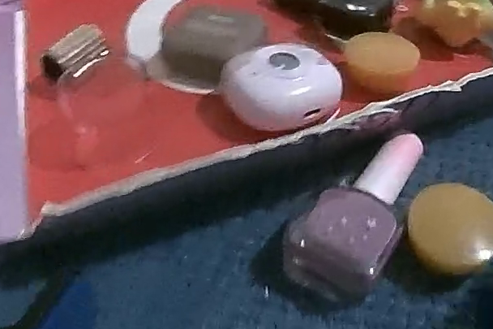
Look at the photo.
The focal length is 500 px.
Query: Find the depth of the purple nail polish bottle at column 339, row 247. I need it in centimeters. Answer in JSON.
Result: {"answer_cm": 16.1}
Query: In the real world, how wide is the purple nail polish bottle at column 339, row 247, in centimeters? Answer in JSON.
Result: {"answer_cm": 3.1}
